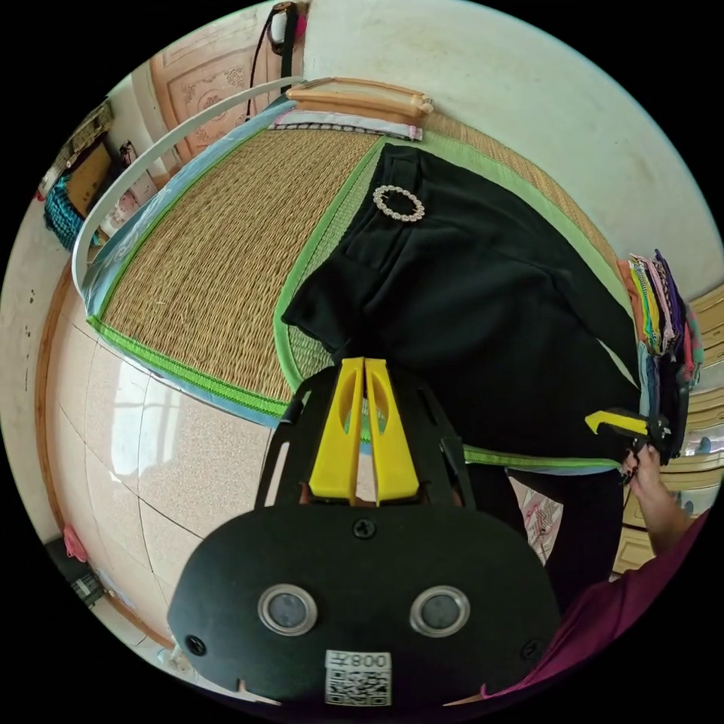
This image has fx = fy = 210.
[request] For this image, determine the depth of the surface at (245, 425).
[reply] About 90.4 centimeters from the camera.
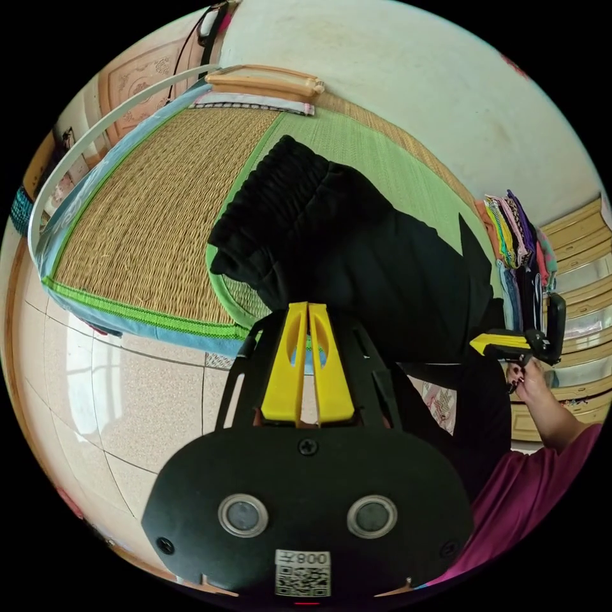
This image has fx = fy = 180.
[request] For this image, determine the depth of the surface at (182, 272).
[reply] About 23.0 centimeters from the camera.
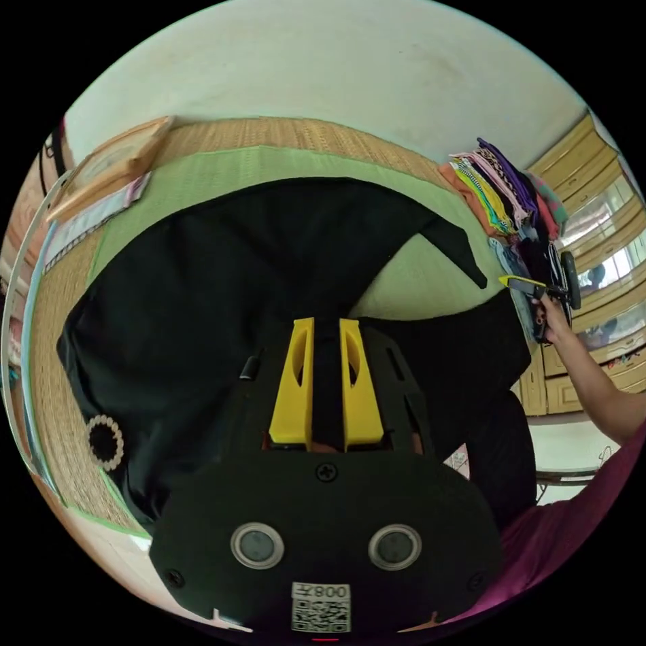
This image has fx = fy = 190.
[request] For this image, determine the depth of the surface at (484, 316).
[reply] About 47.8 centimeters from the camera.
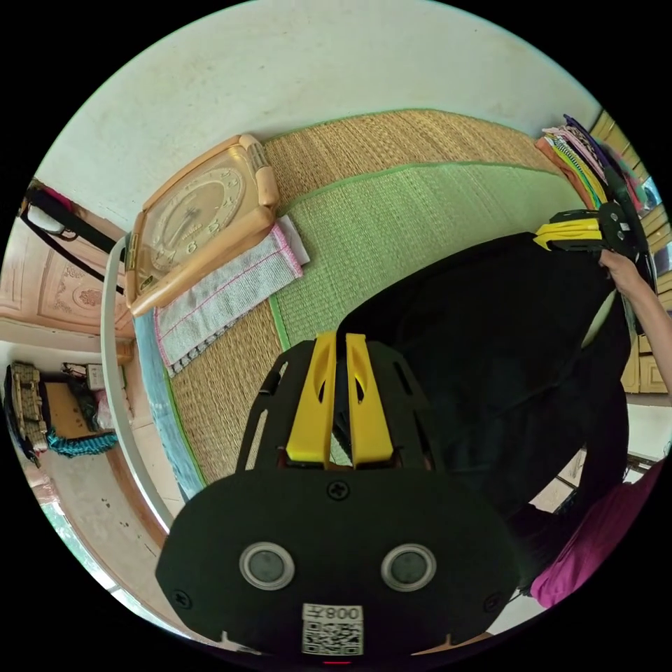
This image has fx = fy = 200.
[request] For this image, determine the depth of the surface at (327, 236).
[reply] About 38.6 centimeters from the camera.
